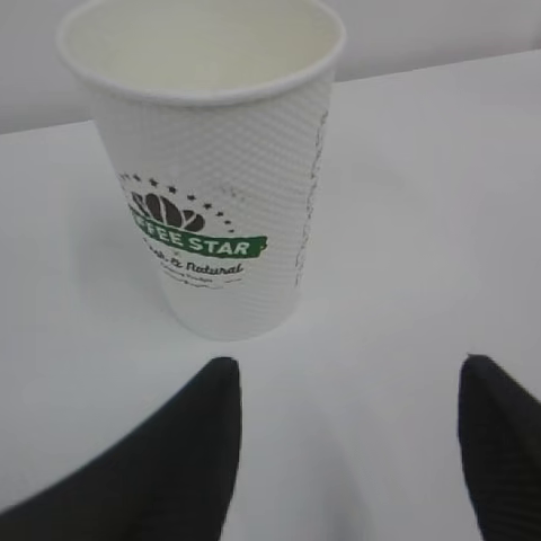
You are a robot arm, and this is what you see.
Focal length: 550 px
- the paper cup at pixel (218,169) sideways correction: Left: 3.7 centimeters
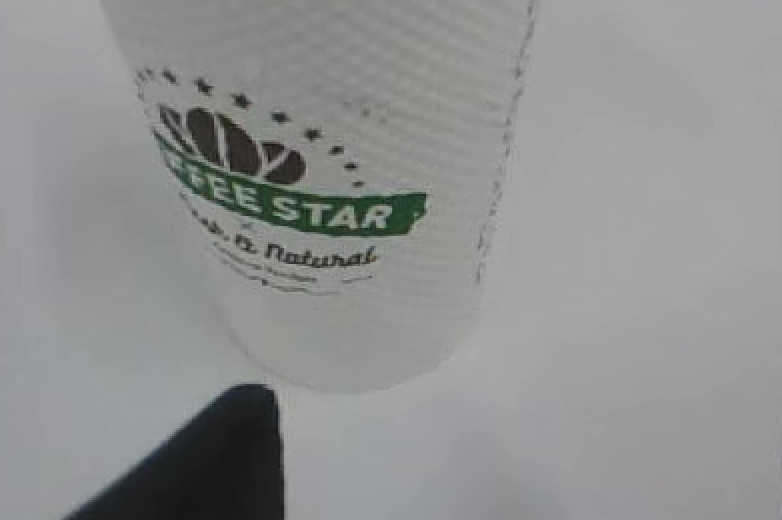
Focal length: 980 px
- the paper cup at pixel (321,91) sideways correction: Left: 3.1 centimeters
